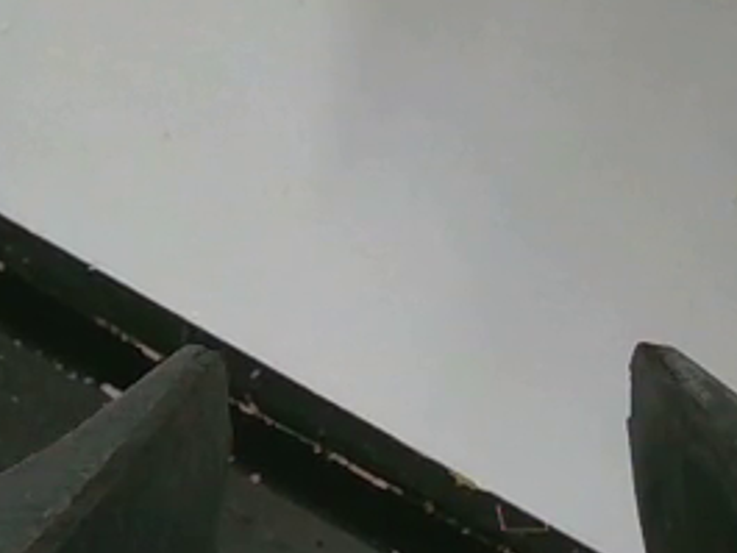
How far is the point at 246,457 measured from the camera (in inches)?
12.78

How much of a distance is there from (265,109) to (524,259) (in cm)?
7.2

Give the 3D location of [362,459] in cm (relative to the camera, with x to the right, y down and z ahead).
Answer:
(-0.1, 4.7, 31.0)

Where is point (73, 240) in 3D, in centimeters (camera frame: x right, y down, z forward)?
(-7.9, -1.0, 32.5)

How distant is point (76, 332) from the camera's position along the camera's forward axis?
34.2cm

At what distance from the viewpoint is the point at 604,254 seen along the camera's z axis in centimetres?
26.0

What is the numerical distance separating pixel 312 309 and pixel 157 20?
8.0 centimetres

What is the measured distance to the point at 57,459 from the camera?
10.3 cm

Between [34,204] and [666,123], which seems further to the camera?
[34,204]

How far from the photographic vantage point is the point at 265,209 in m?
0.295

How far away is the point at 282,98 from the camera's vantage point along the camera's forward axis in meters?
0.283

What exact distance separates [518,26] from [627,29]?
0.023m

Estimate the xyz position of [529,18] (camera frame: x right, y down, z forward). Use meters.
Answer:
(0.034, -0.055, 0.250)

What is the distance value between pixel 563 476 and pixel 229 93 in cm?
12.1

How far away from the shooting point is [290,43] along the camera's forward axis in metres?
0.277

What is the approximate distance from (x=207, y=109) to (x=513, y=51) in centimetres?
8.1

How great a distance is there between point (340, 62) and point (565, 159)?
0.187 ft

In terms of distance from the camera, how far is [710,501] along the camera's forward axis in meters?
0.103

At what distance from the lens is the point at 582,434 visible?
277 millimetres
